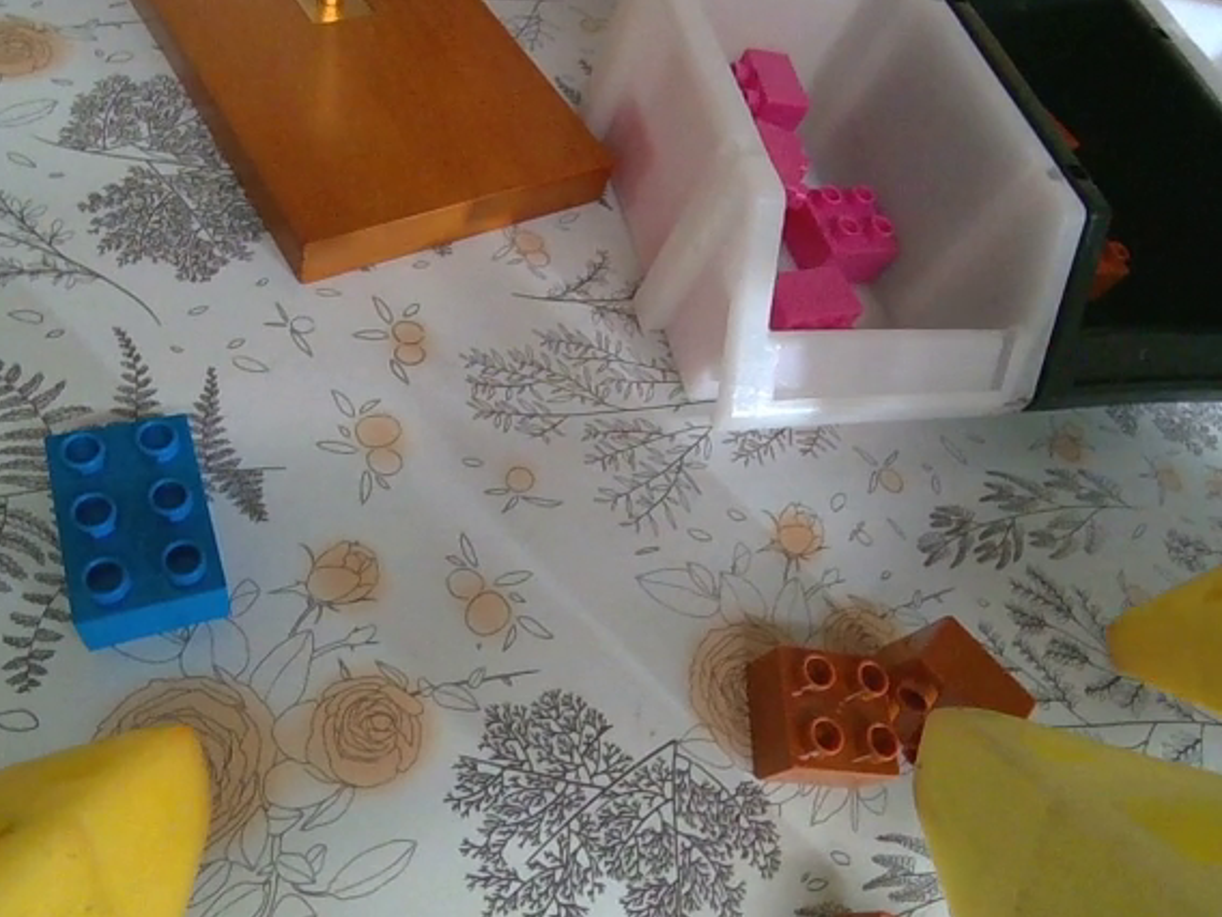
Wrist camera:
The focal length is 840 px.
What's the orange lego at 822,711's width? No need to be exact. 0.04 m
Length of the straight line joining the orange lego at 822,711 and the white container at 913,119? No need to be exact. 0.22 m
From where the camera stands, is the white container at 913,119 or the orange lego at 822,711 closer? the orange lego
